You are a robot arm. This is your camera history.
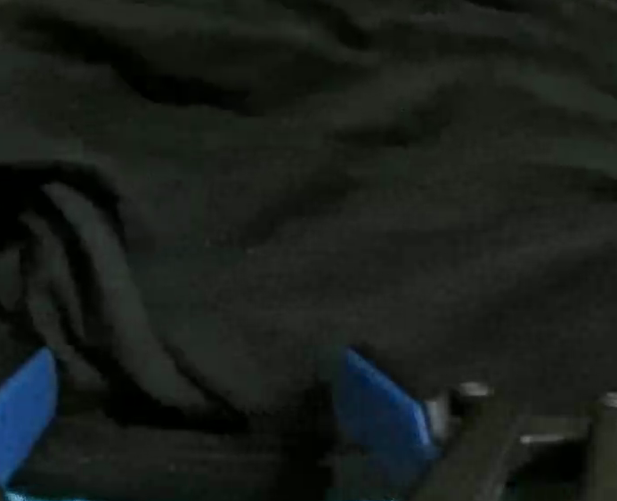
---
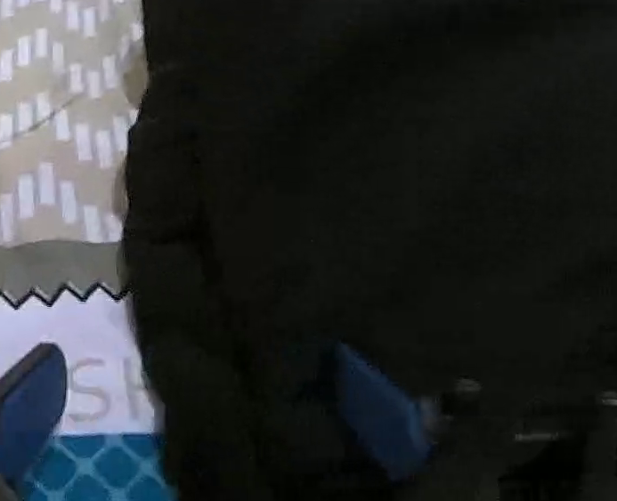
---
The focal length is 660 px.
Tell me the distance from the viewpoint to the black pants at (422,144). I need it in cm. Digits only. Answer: 16.6
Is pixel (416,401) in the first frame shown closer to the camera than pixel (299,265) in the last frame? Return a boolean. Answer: True
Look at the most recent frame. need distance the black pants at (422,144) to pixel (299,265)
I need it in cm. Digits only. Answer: 4.5
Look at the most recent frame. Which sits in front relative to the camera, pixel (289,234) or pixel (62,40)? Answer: pixel (289,234)
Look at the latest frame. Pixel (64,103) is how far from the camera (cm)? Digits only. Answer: 21.3
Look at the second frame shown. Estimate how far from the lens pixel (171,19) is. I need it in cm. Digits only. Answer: 19.2
